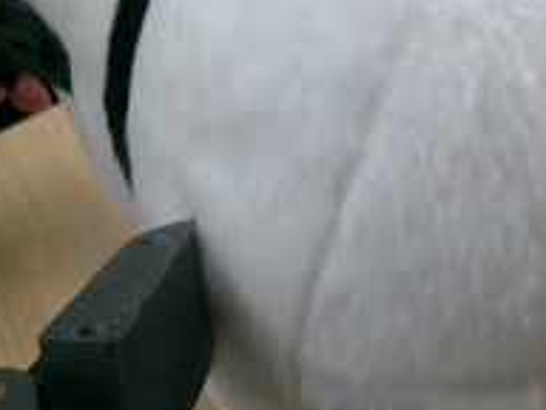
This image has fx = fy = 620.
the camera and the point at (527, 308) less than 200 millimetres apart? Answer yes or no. Yes
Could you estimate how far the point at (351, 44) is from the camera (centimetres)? ~8.9 centimetres
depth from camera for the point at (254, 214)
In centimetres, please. ~10.1 centimetres
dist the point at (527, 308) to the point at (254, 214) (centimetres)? ~4.5 centimetres
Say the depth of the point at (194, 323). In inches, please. ~3.7 inches
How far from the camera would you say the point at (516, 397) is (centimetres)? ~8.3 centimetres
